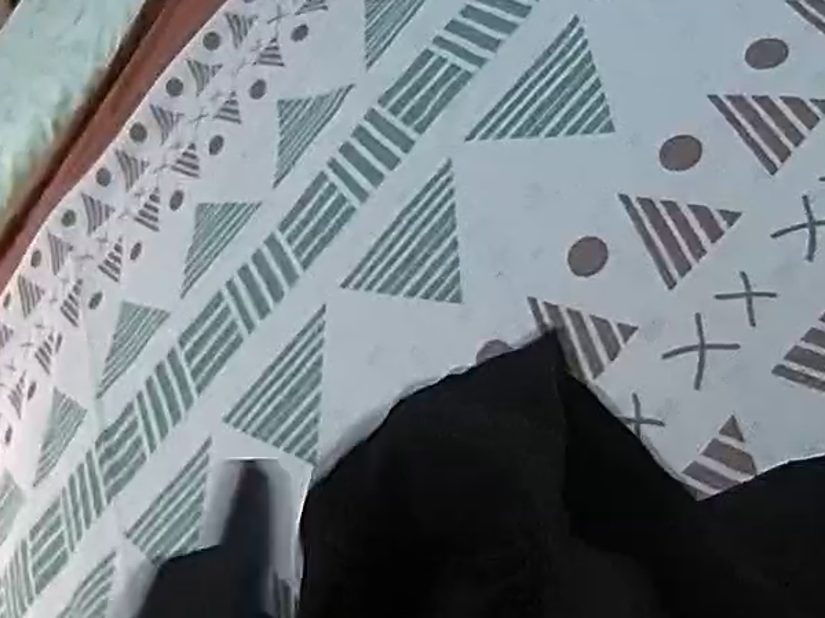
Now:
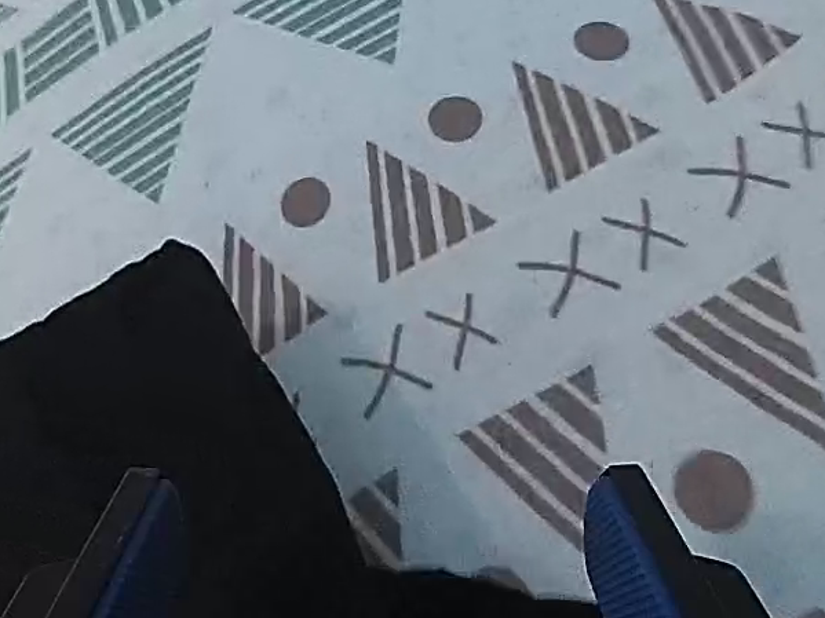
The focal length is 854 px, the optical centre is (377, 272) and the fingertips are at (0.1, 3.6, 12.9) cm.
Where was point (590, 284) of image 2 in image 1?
out of view
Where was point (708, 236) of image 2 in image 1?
out of view
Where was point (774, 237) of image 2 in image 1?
out of view
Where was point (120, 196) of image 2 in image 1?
[425, 310]
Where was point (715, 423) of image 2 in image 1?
out of view
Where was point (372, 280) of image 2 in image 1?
[664, 291]
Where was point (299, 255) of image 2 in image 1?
[598, 296]
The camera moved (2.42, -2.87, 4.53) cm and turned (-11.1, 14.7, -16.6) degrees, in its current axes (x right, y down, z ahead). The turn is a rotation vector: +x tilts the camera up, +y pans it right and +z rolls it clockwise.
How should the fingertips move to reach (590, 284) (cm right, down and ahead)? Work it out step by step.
Same point in image 1: out of view, so can't triangulate
Depth by eye ≈ 18.1 cm
Right of the camera = (x - centre x) * depth / focal length = (590 - 377) * 18.1 / 854 = 4.5 cm
Down from the camera = (y - centre y) * depth / focal length = (284 - 272) * 18.1 / 854 = 0.3 cm
Offset = (right, down, depth) - fingertips = (4.5, 0.3, 18.1) - (0.1, 3.6, 12.9) = (4.4, -3.3, 5.2) cm
If I closed now, would that point be between the fingertips? no
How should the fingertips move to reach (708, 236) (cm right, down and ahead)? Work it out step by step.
Same point in image 1: out of view, so can't triangulate
Depth by eye ≈ 17.5 cm
Right of the camera ≈ 7.2 cm
Down from the camera ≈ -0.8 cm
Offset = (right, down, depth) - fingertips = (7.2, -0.8, 17.5) - (0.1, 3.6, 12.9) = (7.1, -4.4, 4.6) cm
If I closed now, would that point be between the fingertips? no
